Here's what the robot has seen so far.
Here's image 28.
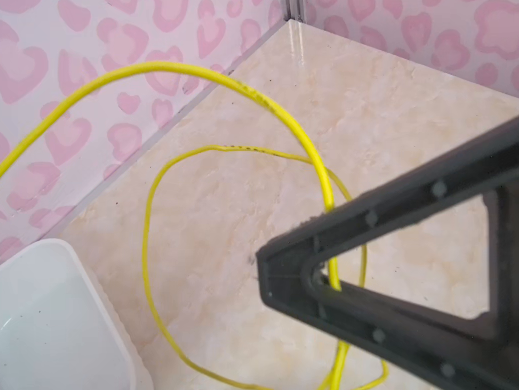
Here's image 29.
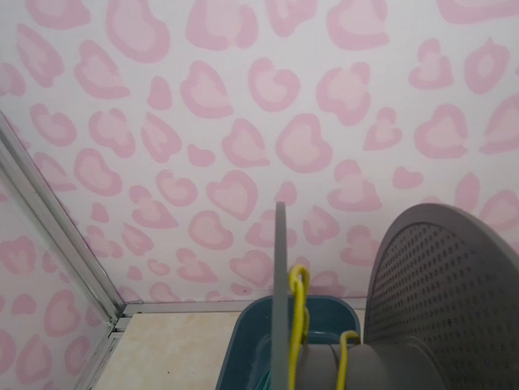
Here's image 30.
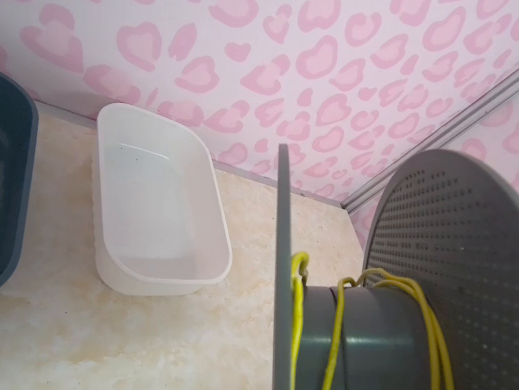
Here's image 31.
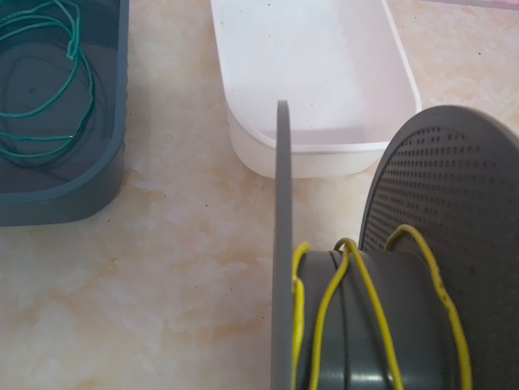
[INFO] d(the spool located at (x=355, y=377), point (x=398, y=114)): 24 cm
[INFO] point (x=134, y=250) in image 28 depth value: 46 cm
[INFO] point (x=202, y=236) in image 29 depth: 53 cm
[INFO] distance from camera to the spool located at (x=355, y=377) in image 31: 11 cm
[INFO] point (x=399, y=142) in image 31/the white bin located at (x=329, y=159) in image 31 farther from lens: The white bin located at (x=329, y=159) in image 31
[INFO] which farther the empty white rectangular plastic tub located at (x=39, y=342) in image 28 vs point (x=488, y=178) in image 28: The empty white rectangular plastic tub located at (x=39, y=342) in image 28
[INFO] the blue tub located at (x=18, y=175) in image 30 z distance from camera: 36 cm
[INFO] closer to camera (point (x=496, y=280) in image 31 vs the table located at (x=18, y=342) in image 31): Point (x=496, y=280) in image 31
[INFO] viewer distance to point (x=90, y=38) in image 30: 45 cm
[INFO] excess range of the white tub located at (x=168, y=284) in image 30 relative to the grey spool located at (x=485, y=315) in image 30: 28 cm
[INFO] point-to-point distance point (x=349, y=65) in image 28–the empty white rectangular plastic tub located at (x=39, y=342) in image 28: 58 cm
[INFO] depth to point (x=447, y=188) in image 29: 41 cm
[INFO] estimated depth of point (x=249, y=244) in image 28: 43 cm
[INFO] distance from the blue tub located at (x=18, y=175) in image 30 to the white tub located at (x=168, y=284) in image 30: 18 cm
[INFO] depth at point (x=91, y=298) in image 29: 61 cm
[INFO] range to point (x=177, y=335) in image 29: 53 cm
